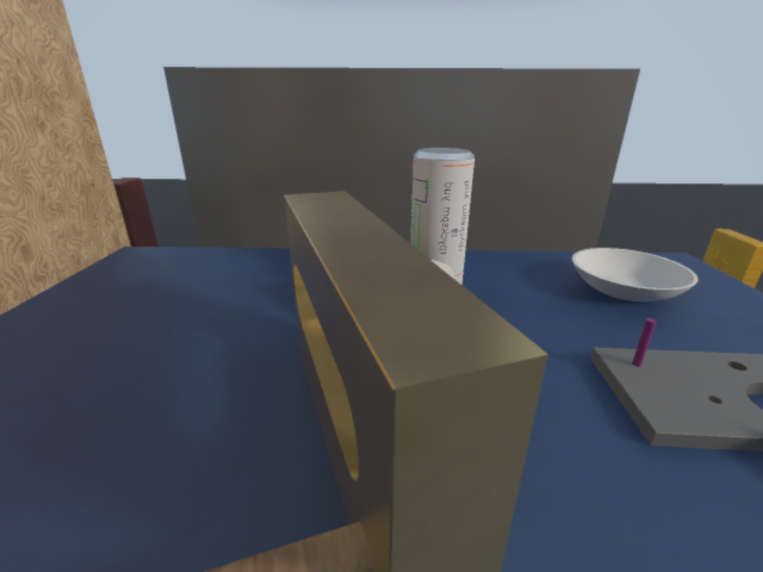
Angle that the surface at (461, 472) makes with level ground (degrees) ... 90
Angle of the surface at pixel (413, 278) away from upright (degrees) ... 90
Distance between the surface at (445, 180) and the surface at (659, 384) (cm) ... 21.2
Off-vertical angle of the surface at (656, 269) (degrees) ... 41
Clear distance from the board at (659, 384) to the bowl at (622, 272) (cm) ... 7.1
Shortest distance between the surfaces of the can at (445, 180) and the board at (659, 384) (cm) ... 13.1
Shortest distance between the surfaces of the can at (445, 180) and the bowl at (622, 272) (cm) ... 11.2
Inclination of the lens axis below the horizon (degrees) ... 25
